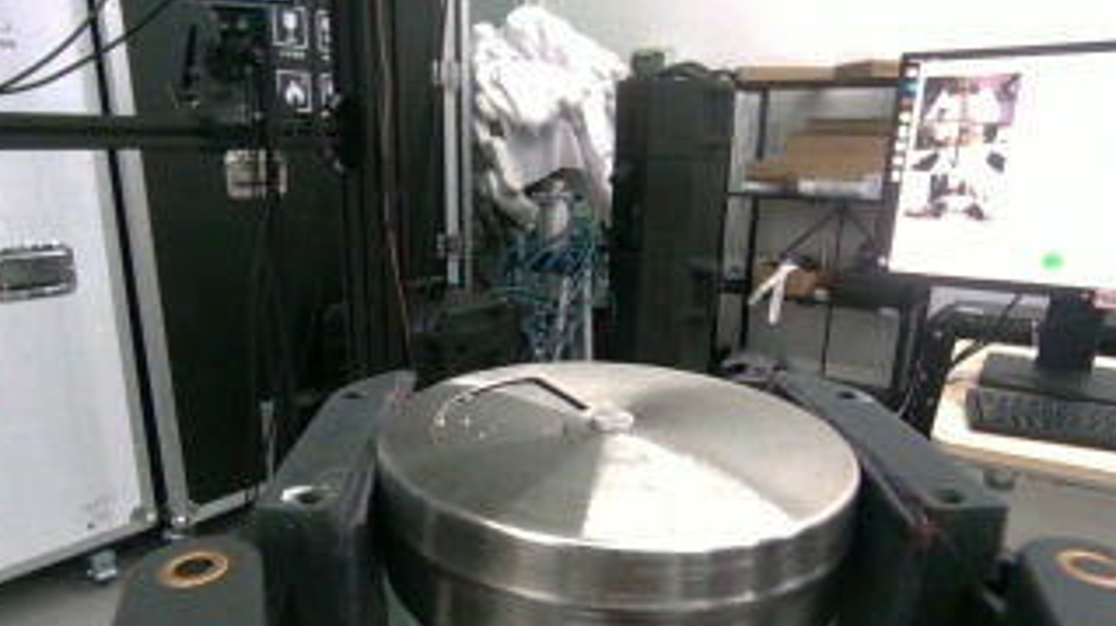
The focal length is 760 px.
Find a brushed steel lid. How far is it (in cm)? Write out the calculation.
Position in the image: (613, 477)
Edges: (383, 529), (848, 529)
Apparent size = 848 - 383 = 465 px
Physical size ~ 4.6 cm
Distance from the camera = focal length * physical size / apparent size = 760 * 4.6 / 465 = 7.5 cm
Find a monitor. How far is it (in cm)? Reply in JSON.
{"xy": [1086, 162], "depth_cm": 107.8}
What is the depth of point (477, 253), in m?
2.577
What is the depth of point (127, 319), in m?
1.673
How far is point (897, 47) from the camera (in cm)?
251.8
